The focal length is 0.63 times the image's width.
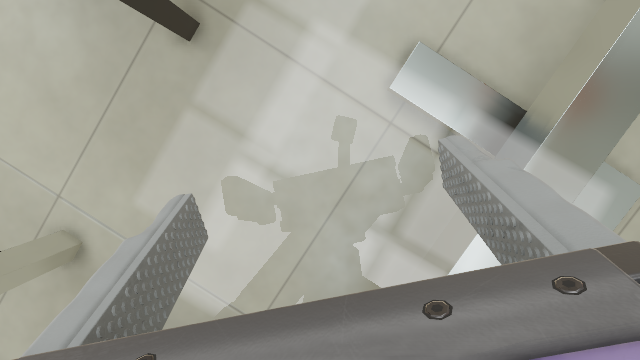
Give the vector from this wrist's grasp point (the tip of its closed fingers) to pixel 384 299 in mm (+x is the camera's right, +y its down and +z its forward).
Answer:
(12, 16, -114)

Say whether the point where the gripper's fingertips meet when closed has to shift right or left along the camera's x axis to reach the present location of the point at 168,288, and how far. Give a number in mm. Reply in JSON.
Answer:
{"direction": "left", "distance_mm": 53}

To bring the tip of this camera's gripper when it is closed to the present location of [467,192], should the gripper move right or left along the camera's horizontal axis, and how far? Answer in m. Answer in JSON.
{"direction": "right", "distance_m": 0.054}

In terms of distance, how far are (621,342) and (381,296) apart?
3.4 cm

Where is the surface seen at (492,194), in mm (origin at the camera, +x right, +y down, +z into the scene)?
(51, 4, 121)

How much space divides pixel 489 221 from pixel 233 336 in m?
0.089

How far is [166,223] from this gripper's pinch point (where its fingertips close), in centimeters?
6.6

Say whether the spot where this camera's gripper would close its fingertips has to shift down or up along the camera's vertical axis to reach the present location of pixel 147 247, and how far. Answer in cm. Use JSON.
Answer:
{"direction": "down", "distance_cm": 1.8}

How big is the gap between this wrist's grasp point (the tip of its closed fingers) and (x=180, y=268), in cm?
6.7

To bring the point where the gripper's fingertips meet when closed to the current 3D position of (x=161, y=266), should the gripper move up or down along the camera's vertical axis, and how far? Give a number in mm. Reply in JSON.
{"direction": "down", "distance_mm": 25}

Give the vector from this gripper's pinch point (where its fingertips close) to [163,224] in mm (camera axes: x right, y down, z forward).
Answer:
(-59, 12, -28)

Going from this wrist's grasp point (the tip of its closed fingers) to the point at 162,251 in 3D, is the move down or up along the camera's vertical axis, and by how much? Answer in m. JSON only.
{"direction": "down", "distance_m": 0.021}

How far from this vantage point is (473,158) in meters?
0.147

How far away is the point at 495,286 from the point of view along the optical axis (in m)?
0.068

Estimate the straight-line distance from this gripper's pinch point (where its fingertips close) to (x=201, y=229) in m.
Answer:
0.056

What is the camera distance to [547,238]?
9.5 centimetres

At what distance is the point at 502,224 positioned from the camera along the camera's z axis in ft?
0.385

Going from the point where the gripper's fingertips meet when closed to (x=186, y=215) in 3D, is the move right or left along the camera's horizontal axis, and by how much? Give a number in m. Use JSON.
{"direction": "left", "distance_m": 0.055}

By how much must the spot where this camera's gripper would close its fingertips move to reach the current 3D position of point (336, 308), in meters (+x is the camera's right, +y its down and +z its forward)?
(0.004, 0.018, -0.114)
